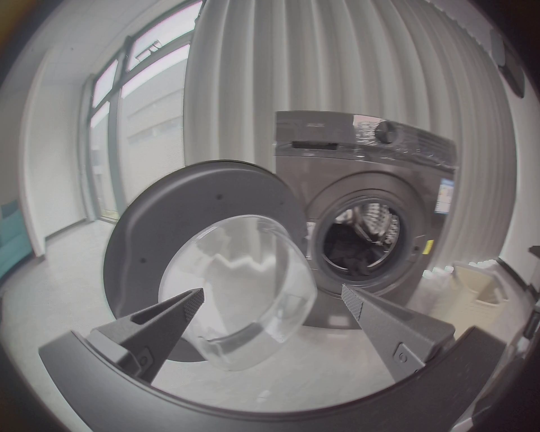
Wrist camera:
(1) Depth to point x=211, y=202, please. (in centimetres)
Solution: Roughly 18.2 centimetres.
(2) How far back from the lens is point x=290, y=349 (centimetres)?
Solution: Its depth is about 47.0 centimetres.
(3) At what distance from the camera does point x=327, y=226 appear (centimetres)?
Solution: Somewhere near 40.2 centimetres.
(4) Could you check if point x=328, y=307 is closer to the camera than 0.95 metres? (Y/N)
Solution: Y.
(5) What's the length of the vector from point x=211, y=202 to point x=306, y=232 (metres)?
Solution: The distance is about 0.255 metres.
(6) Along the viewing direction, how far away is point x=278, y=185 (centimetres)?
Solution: Depth: 25.9 centimetres.
